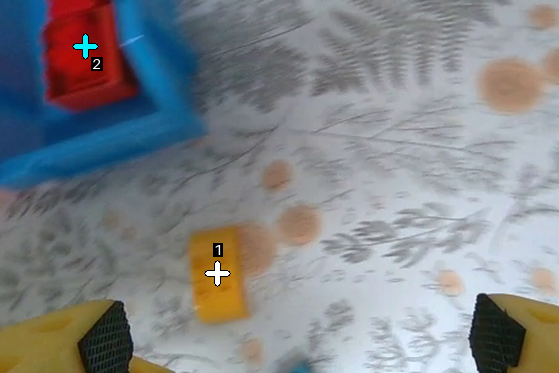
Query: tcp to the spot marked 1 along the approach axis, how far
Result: 0.180 meters.
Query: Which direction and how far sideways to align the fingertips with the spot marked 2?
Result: 0.153 meters to the left.
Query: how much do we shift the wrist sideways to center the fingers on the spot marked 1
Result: 0.050 meters to the left.
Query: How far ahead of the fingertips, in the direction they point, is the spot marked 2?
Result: 0.277 meters.
